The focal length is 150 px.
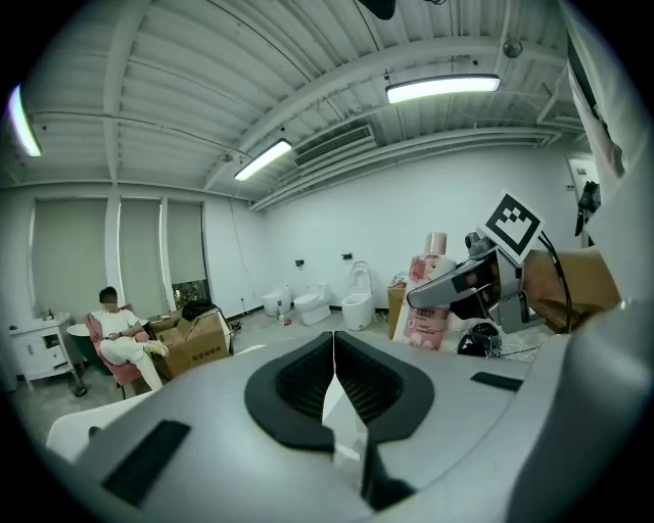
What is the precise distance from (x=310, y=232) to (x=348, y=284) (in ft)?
4.20

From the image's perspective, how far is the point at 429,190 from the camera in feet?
6.38

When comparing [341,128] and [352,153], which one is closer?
[341,128]

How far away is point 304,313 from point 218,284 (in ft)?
5.95

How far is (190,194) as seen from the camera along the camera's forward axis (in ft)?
7.20

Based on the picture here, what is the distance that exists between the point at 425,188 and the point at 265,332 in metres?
3.35

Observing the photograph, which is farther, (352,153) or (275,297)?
(275,297)

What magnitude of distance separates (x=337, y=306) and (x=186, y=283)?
287.8cm

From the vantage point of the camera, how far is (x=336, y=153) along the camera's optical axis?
2.03 meters

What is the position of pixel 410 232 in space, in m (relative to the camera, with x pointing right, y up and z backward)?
(1.242, 0.418, -2.159)

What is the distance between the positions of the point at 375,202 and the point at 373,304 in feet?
5.36

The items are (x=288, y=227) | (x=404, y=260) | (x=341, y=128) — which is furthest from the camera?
(x=288, y=227)

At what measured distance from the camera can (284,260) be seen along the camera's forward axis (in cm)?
346.5

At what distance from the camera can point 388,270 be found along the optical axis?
7.786 feet

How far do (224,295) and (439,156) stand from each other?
4.51 meters

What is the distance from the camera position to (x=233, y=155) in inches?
65.14

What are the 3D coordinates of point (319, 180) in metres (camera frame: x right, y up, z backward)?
(-0.155, 1.373, -2.475)

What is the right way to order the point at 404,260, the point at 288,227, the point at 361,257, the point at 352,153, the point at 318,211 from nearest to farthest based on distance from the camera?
the point at 352,153 < the point at 404,260 < the point at 361,257 < the point at 318,211 < the point at 288,227

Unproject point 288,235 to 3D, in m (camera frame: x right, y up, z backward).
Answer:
(-0.880, 0.544, -3.335)

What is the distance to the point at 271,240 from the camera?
362.6 centimetres

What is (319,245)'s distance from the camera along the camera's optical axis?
2966 millimetres

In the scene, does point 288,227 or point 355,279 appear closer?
point 355,279

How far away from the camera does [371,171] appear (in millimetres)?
2255
